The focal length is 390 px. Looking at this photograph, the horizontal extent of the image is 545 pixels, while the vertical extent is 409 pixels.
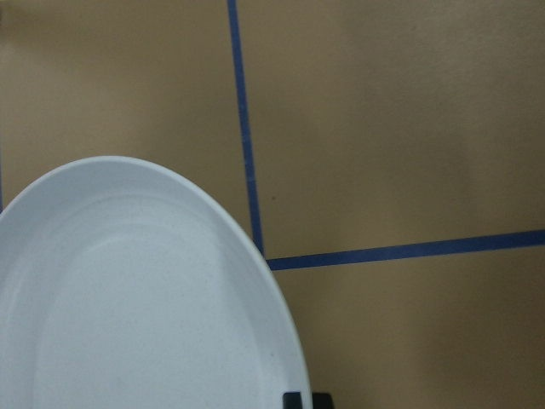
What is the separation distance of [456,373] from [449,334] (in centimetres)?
2.7

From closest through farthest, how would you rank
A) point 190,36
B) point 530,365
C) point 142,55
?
point 530,365 < point 190,36 < point 142,55

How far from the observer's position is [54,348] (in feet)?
0.702

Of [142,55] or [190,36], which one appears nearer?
[190,36]

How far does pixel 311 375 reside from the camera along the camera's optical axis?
1.040ft

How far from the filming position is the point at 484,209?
26.7cm

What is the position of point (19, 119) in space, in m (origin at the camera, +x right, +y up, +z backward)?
(-0.332, 0.109, -0.512)

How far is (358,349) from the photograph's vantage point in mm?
302

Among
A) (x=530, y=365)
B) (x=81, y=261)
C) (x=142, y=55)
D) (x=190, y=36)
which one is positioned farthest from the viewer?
(x=142, y=55)

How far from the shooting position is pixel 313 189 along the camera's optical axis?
323mm

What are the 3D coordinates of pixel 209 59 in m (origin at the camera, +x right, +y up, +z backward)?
(-0.061, 0.138, -0.377)

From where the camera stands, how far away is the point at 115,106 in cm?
43.3

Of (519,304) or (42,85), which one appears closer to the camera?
(519,304)

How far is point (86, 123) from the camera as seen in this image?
17.87 inches

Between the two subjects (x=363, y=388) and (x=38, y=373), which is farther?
(x=363, y=388)

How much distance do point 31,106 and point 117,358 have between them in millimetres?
429

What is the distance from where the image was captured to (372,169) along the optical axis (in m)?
0.302

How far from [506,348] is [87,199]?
273mm

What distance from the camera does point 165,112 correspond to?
15.71 inches

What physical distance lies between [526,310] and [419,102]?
0.158 meters

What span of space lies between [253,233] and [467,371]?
191 millimetres

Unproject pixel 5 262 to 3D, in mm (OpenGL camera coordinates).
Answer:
(-145, -32, -212)

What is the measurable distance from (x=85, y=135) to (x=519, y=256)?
44.0cm
